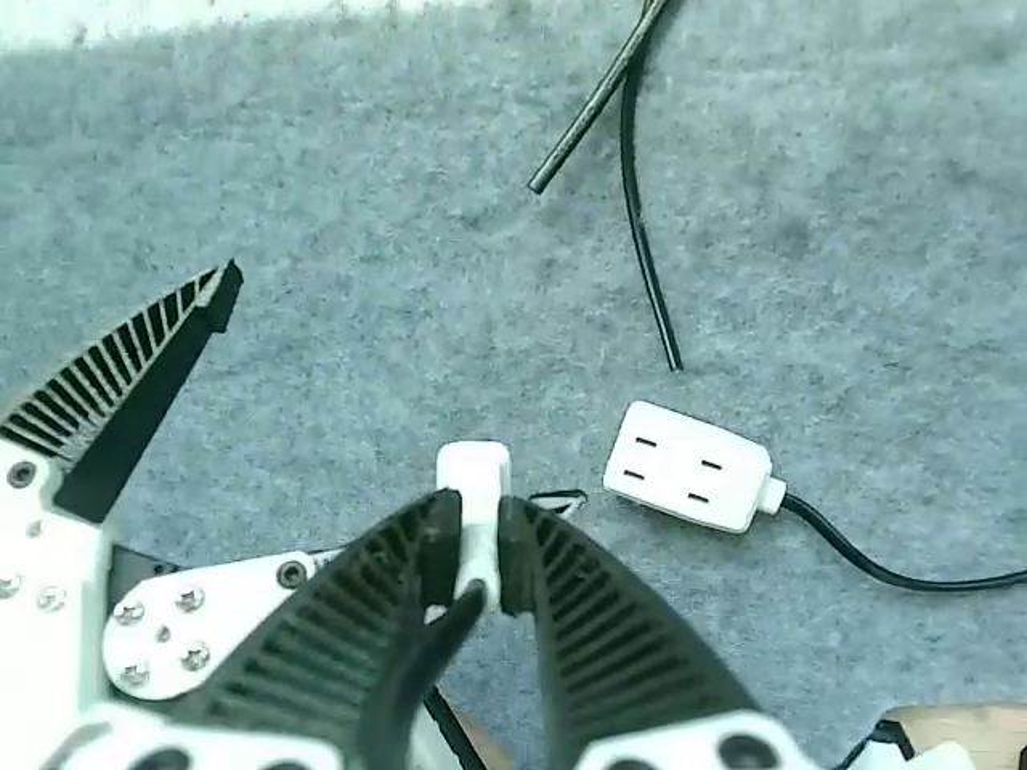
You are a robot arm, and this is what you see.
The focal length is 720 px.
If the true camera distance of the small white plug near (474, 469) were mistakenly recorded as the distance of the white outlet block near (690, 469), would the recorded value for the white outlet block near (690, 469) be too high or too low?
Too low.
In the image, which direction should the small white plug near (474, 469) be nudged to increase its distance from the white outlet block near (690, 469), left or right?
Left.
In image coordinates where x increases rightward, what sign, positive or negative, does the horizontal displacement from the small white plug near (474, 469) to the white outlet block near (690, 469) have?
Positive.
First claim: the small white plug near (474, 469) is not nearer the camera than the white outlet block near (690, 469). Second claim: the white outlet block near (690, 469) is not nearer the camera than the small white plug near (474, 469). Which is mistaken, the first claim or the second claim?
The first claim.
